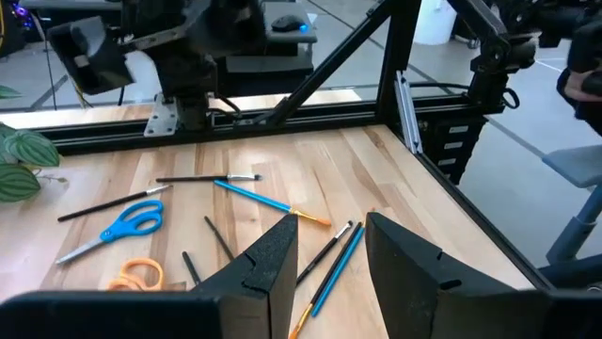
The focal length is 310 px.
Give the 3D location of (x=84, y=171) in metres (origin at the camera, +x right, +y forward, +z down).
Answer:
(-0.335, 0.460, -0.001)

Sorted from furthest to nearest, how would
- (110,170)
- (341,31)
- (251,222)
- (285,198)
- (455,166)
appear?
(341,31) > (455,166) > (110,170) > (285,198) > (251,222)

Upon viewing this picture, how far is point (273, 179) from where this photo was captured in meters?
0.459

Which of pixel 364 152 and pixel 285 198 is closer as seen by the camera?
pixel 285 198

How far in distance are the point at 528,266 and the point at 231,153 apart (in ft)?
1.421

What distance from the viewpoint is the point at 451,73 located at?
317.1 centimetres

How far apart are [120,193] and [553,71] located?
4.493 meters

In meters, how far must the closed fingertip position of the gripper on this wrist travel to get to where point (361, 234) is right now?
0.279

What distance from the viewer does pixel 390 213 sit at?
1.340 feet

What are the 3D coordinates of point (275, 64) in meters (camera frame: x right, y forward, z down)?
(-0.123, 1.308, -0.463)

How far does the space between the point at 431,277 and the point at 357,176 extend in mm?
413

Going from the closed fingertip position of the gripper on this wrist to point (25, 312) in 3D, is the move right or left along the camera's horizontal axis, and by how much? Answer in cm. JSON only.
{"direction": "left", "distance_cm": 4.2}

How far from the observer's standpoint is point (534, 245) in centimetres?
145.9

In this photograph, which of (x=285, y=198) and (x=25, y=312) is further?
(x=285, y=198)

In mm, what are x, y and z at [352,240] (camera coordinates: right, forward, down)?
(59, 368, 82)

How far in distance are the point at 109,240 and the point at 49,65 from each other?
3.854 meters

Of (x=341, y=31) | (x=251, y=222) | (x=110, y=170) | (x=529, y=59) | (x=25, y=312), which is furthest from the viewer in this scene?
(x=341, y=31)

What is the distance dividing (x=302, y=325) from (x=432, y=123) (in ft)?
1.657

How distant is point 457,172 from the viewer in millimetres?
720

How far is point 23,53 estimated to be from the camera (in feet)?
11.162

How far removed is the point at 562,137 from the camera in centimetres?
228.1

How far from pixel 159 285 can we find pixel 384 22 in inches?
19.48

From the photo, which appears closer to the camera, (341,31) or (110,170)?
(110,170)

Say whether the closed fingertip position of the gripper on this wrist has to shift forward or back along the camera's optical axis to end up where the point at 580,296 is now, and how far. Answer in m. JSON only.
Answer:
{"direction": "back", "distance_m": 0.075}

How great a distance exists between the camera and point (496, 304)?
4.4 cm

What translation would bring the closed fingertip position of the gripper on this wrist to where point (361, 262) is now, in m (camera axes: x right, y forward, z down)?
(0.055, 0.235, 0.083)

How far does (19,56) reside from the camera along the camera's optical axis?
130.86 inches
